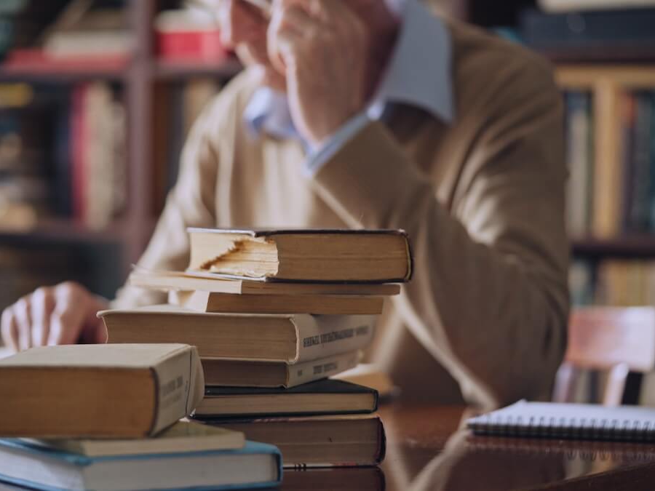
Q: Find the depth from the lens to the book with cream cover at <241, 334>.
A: Approximately 152.8 centimetres.
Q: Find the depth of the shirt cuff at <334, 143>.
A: Approximately 194.6 centimetres.
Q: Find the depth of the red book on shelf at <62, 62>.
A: Approximately 354.7 centimetres.
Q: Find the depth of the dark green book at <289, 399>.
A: Approximately 152.1 centimetres.
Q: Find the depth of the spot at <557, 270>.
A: Approximately 212.9 centimetres.
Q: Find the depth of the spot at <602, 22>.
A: Approximately 301.8 centimetres.
